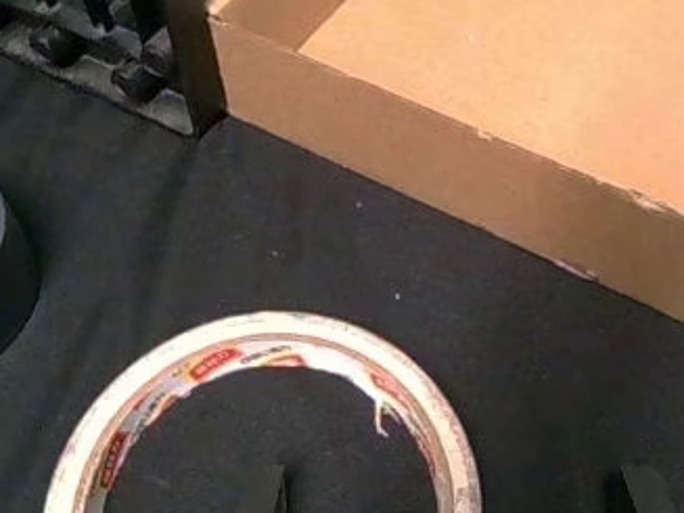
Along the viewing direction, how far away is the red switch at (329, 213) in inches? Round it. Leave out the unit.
Can't see any red switch
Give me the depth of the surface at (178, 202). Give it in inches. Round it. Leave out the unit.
9
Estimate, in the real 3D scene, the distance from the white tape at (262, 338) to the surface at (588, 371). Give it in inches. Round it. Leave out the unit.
3
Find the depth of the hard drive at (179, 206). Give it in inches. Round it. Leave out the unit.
No hard drive in view
